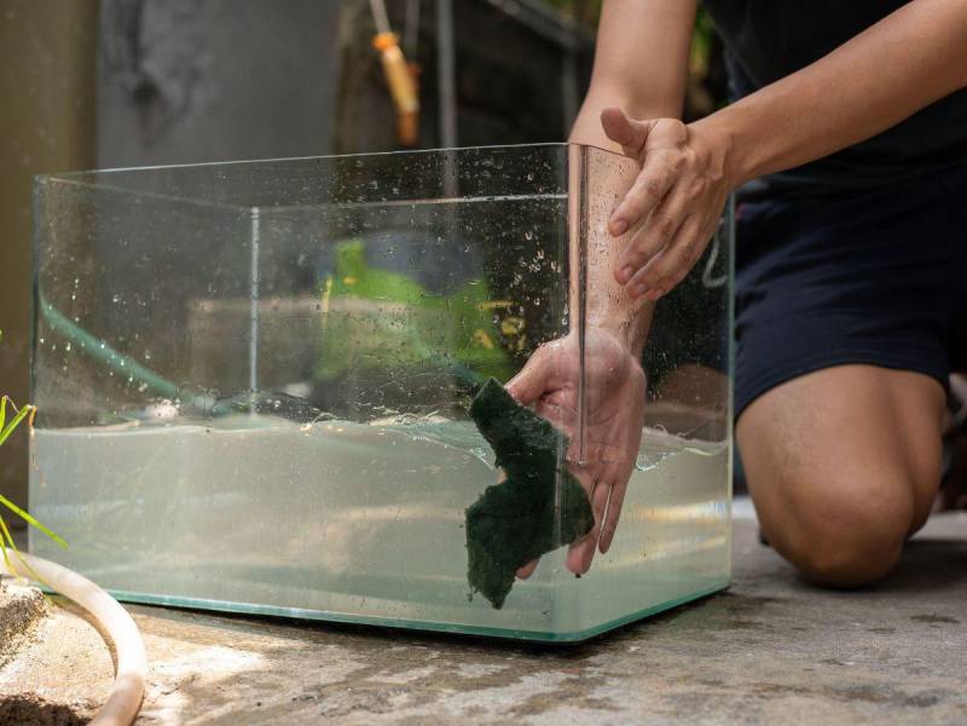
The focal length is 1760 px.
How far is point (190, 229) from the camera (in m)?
1.500
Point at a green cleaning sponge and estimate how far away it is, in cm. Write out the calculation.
Pixel: (520, 495)
Endpoints: (501, 606), (525, 408)
Size in pixels = √((525 − 501)² + (606 − 408)²) = 199 px
Physical size ≈ 15.0 cm
Depth = focal length × physical size ÷ size in pixels = 1760 × 15.0 ÷ 199 = 132.7 cm
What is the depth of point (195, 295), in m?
1.497
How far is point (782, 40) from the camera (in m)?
1.757
